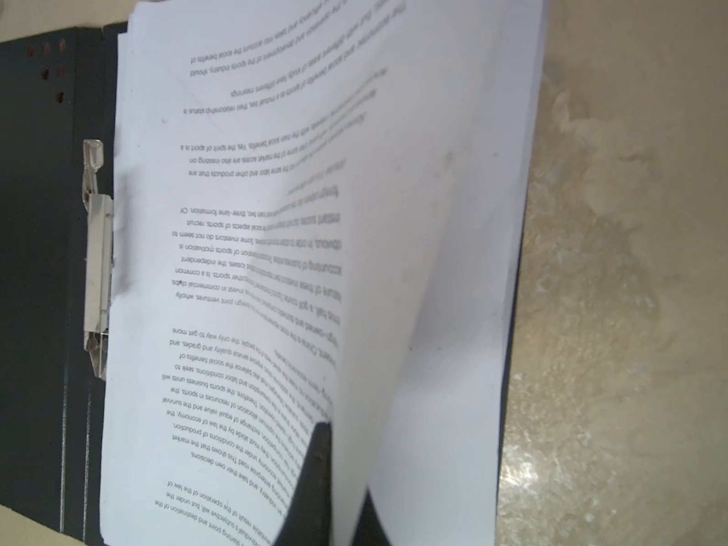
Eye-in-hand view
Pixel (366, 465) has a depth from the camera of 8.1 cm.
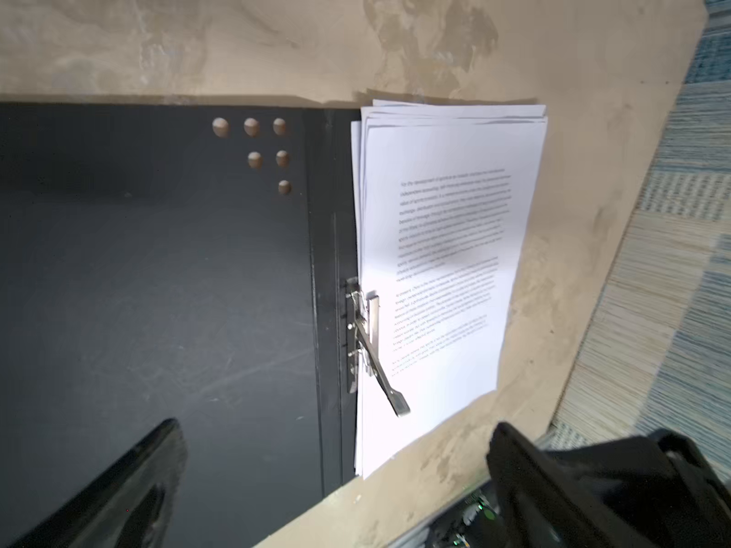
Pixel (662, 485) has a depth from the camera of 17.0 cm.
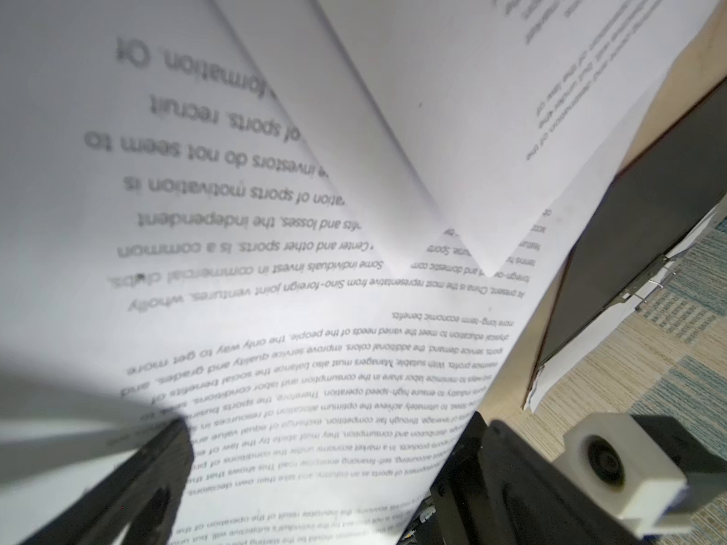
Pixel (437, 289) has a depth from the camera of 11.5 cm.
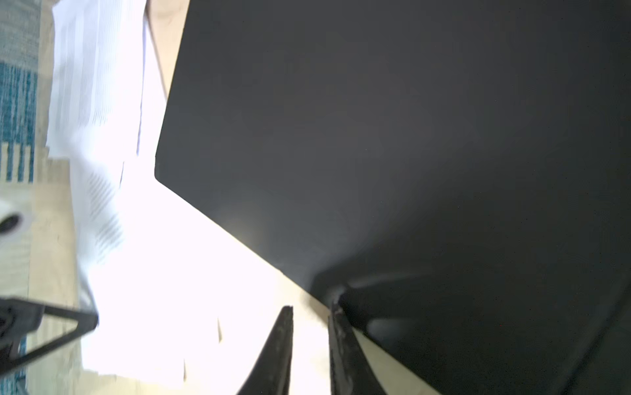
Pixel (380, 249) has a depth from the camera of 8.9 cm.
